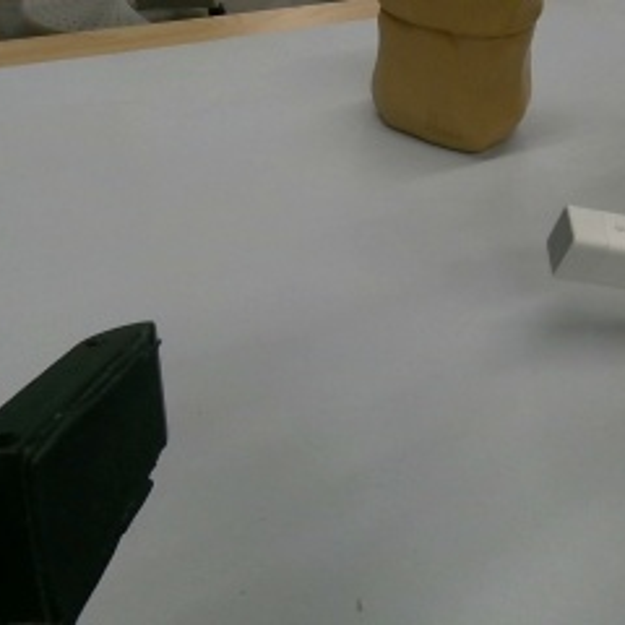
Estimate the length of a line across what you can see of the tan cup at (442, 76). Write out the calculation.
True span ≈ 7.9 cm
Endpoints: (373, 76), (529, 76)
Apparent span = 529 - 373 = 156 px
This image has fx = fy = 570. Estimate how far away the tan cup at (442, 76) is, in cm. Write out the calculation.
Depth = focal length * true span / apparent span = 570 * 7.9 / 156 = 28.9 cm
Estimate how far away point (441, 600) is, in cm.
14.9
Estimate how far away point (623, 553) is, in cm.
15.9
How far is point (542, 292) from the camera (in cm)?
23.1
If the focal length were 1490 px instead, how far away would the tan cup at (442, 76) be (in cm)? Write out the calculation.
Depth = focal length * true span / apparent span = 1490 * 7.9 / 156 = 75.5 cm
